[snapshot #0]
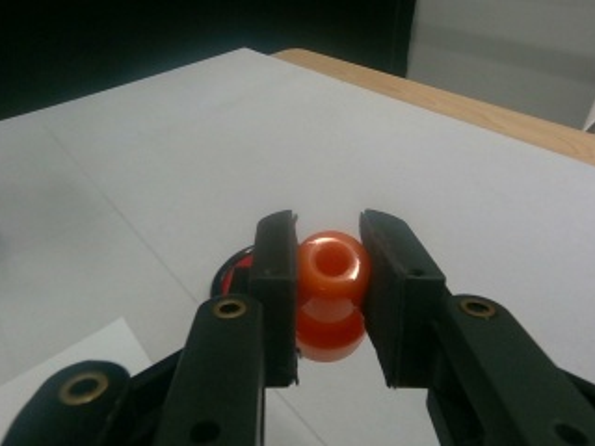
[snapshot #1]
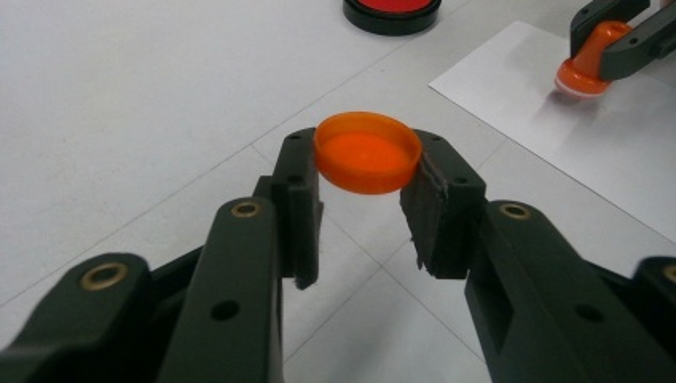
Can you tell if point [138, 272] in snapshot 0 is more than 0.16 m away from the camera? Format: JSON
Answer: {"value": true}
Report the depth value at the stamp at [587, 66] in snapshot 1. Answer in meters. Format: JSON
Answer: {"value_m": 0.176}
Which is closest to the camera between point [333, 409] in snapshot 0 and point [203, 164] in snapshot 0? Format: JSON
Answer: {"value": "point [333, 409] in snapshot 0"}
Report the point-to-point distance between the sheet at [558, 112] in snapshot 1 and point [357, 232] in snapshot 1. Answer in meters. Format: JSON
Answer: {"value_m": 0.139}
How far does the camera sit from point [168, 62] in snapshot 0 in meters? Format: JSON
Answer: {"value_m": 0.639}
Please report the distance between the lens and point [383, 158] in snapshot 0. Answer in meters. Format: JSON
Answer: {"value_m": 0.340}
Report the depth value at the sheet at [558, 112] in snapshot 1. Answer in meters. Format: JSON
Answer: {"value_m": 0.196}
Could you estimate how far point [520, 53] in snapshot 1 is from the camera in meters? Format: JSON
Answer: {"value_m": 0.225}
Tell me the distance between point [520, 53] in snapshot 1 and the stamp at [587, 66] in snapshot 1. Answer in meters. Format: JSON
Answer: {"value_m": 0.056}
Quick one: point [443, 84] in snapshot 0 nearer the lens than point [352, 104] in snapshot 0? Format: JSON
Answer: {"value": false}
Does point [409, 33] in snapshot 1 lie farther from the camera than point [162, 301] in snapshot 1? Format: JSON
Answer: {"value": true}
